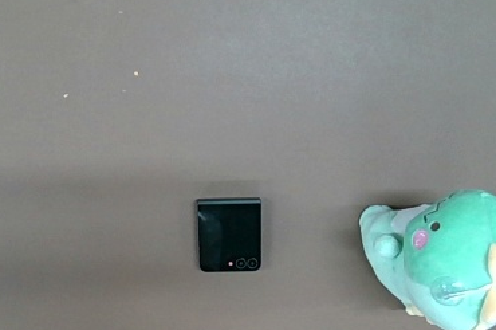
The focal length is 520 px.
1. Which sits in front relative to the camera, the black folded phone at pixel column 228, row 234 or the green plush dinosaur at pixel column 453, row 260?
Looks like the green plush dinosaur.
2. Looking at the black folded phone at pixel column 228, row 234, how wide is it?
Best guess: 70 millimetres.
